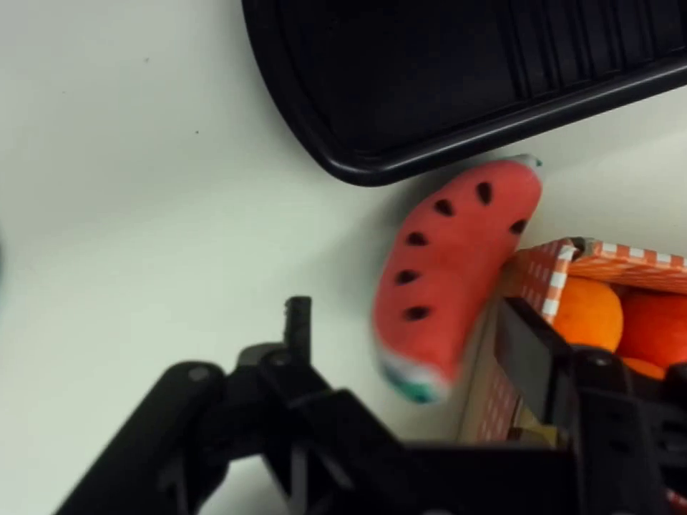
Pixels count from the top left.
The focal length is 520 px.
- The spot at (605, 491) closer than the spot at (30, 68)?
- yes
- What is the distance between the camera and the tabletop seen at (152, 236)?
- 11.1 inches
- how far apart the tabletop seen at (152, 236) and the spot at (30, 68)
- 4.1 inches
- Give the depth of the spot at (288, 223) relative to the camera.
- 11.4 inches
- How far back from the lens is the spot at (92, 362)?
- 11.4 inches
- In this picture, how far from the camera is the spot at (122, 258)?
- 11.1 inches
- Does the spot at (313, 54) fall at a range of less than 6 inches from the camera?
- no
